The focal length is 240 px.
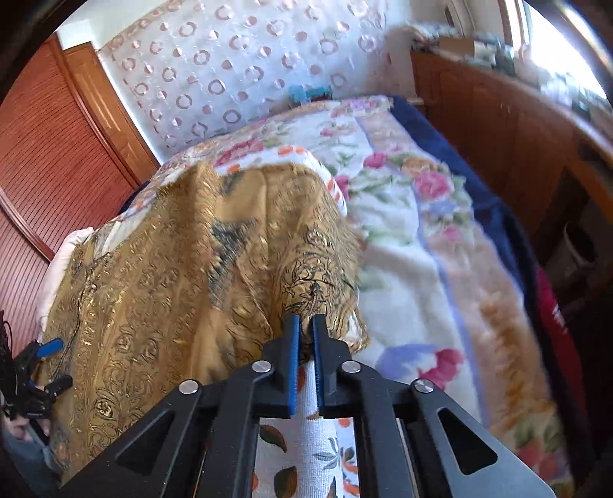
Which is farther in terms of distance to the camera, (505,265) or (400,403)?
(505,265)

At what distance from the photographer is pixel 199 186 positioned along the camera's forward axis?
0.674 feet

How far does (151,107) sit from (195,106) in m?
0.426

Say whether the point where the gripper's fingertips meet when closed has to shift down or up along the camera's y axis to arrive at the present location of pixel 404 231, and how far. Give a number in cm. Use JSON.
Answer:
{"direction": "up", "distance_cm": 9.5}

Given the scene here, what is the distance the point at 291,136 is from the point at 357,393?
100.5 centimetres

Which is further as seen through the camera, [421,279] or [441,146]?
[441,146]

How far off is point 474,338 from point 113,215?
1410 mm

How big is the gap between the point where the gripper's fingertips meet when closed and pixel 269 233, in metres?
0.067

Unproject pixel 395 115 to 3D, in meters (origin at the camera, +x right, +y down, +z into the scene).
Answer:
(0.367, -0.606, 0.817)

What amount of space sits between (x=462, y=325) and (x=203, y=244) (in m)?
0.382

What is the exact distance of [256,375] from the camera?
7.2cm

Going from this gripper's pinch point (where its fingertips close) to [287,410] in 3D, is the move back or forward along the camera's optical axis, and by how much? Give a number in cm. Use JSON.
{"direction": "back", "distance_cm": 6.6}

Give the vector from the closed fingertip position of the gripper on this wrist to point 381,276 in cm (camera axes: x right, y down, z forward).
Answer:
(12.9, -0.9, 27.4)

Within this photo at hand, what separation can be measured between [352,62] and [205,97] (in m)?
1.144

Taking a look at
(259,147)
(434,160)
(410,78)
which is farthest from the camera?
(410,78)

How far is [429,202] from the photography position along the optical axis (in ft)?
1.637

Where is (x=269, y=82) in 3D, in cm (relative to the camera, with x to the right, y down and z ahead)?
(-28.0, -133.3, 140.8)

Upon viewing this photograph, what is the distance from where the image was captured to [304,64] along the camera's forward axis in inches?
51.12

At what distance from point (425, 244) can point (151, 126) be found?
2.266m

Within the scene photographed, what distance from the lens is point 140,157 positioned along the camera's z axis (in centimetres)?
160.5

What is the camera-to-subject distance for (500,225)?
398 millimetres

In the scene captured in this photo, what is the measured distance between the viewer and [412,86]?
1.333 metres

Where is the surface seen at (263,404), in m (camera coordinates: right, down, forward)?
(-0.014, 0.045, 0.064)

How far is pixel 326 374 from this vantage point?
75mm

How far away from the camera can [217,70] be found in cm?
127.0

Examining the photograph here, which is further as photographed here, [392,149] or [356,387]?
[392,149]

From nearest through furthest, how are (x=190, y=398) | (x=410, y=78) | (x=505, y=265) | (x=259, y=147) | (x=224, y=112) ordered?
1. (x=190, y=398)
2. (x=505, y=265)
3. (x=259, y=147)
4. (x=410, y=78)
5. (x=224, y=112)
